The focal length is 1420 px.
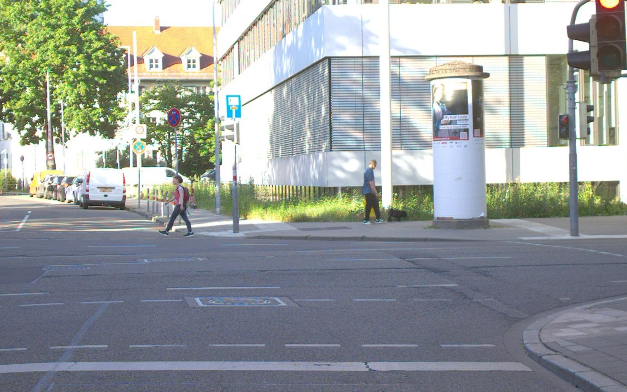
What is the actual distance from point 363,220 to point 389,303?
23.6 meters

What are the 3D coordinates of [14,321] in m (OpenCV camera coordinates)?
(-3.15, 1.32, 14.93)

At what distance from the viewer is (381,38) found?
4707 cm

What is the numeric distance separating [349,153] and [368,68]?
2.87 m

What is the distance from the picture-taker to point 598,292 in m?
18.2

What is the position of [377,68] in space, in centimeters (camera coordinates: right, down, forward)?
(211, -419, 4719)

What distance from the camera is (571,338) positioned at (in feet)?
44.2

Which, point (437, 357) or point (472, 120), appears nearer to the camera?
point (437, 357)

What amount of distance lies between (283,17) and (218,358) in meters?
53.3

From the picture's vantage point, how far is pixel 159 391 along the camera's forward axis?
10.1m

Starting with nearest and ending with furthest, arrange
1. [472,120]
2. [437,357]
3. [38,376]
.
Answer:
[38,376], [437,357], [472,120]

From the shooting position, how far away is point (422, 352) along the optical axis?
1254 cm

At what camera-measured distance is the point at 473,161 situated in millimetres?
36218

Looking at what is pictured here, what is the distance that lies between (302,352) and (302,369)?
91 centimetres

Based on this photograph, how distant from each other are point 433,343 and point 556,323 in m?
2.11

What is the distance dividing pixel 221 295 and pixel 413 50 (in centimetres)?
3052

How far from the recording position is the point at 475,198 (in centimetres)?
3622

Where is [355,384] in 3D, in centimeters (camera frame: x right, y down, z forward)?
(32, 142, 1079)

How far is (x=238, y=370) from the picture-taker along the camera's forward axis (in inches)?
444

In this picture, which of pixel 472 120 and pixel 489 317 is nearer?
pixel 489 317

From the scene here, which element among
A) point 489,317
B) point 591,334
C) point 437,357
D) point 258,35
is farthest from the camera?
point 258,35

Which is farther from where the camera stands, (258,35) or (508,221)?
(258,35)

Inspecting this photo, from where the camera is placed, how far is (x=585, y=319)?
49.1 ft
